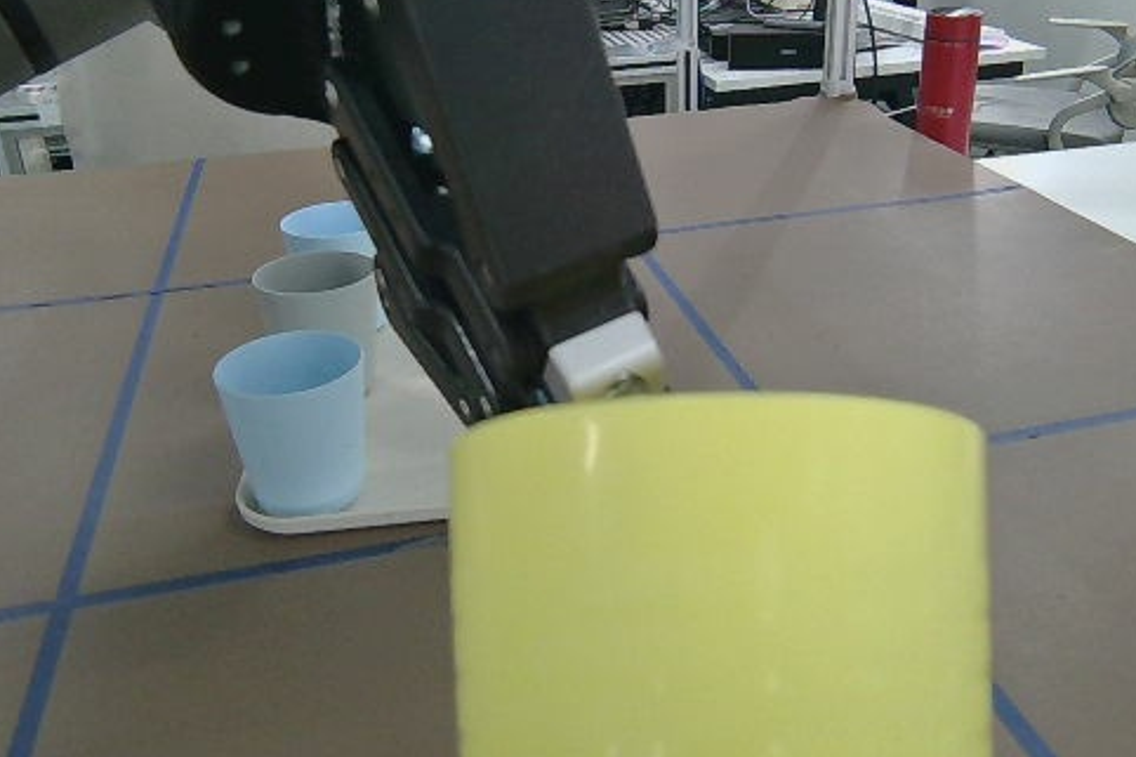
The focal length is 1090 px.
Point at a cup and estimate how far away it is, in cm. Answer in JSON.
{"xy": [288, 387], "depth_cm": 60.9}
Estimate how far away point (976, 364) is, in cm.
73.5
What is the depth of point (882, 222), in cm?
98.7
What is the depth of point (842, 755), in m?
0.12
